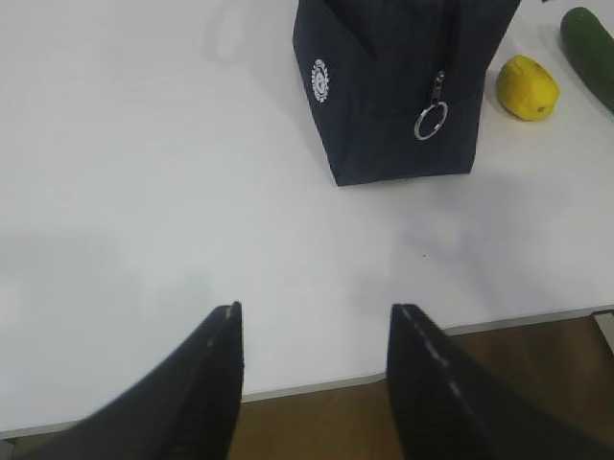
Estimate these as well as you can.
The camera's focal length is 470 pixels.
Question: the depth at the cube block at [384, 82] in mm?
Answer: I don't see the cube block anywhere in the frame.

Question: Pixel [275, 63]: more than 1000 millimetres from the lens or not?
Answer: No.

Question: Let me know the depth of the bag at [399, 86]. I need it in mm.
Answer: The bag at [399, 86] is at a depth of 316 millimetres.

